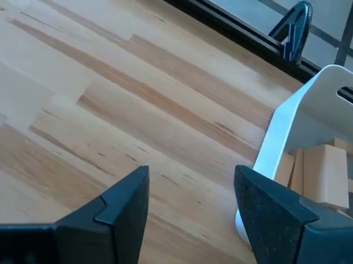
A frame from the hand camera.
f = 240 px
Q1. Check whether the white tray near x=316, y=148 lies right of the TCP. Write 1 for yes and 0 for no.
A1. 1

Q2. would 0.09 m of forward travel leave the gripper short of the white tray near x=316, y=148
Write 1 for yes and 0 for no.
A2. 1

